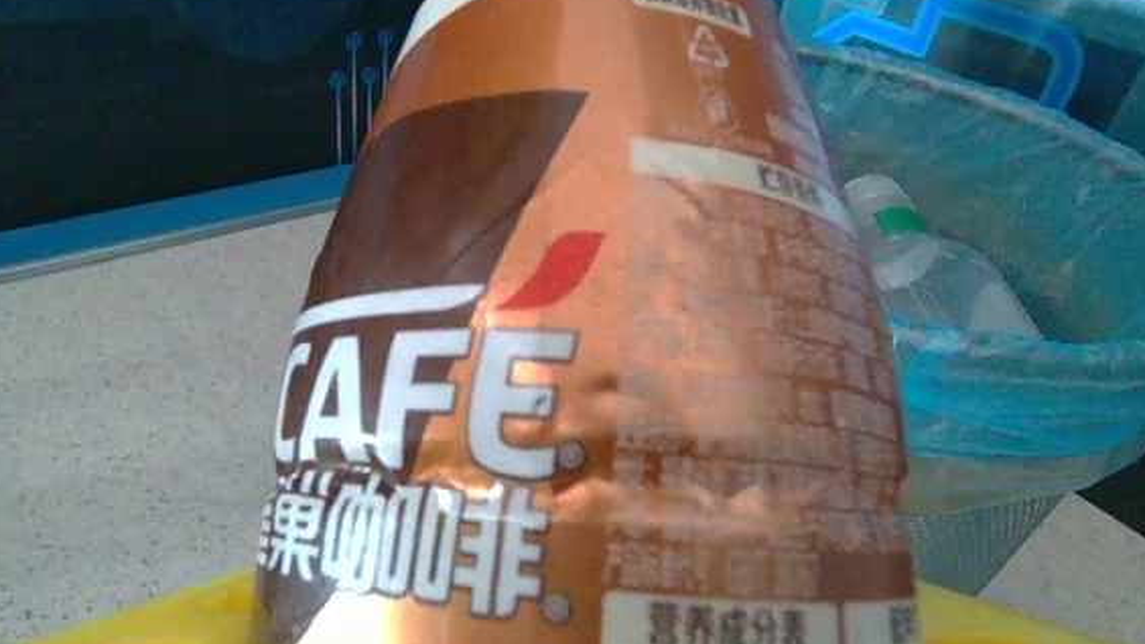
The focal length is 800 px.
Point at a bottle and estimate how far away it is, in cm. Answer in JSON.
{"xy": [597, 378], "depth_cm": 5.1}
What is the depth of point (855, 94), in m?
0.402
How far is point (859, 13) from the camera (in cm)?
61.4
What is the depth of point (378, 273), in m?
0.061
